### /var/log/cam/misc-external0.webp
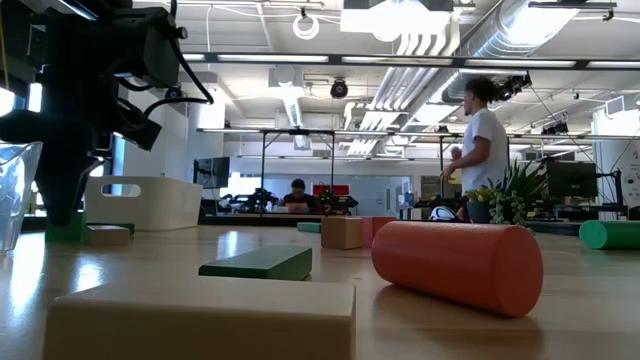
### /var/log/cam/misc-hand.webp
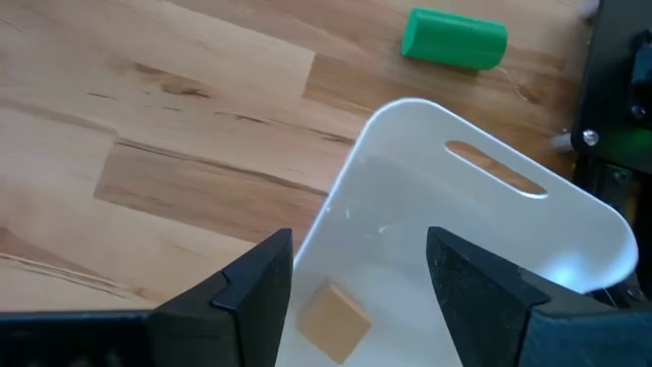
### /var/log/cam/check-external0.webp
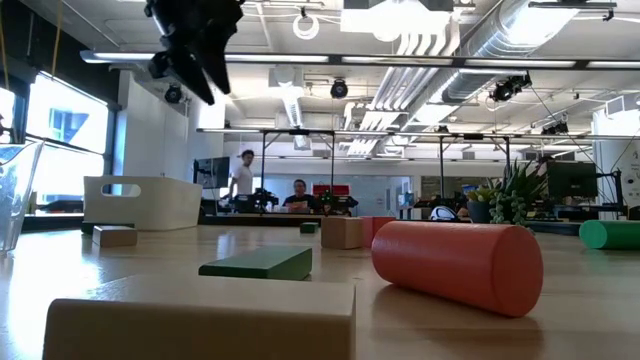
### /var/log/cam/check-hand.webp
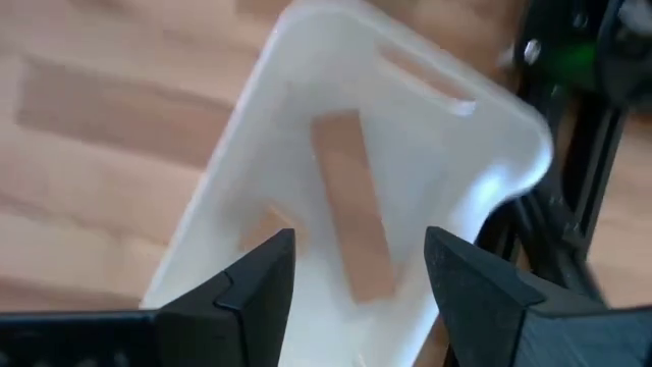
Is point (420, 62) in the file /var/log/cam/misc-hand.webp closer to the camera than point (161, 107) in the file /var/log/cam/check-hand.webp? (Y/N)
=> N
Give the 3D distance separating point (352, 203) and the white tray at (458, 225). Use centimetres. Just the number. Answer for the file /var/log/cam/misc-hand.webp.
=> 7.6
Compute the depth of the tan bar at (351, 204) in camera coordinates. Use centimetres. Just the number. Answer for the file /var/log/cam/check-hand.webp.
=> 22.3
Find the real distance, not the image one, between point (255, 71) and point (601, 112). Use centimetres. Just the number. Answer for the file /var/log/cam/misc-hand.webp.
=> 23.1
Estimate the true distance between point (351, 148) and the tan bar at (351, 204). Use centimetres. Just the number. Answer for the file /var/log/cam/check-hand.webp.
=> 3.8
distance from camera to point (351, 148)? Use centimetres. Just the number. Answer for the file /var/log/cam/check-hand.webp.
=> 22.1
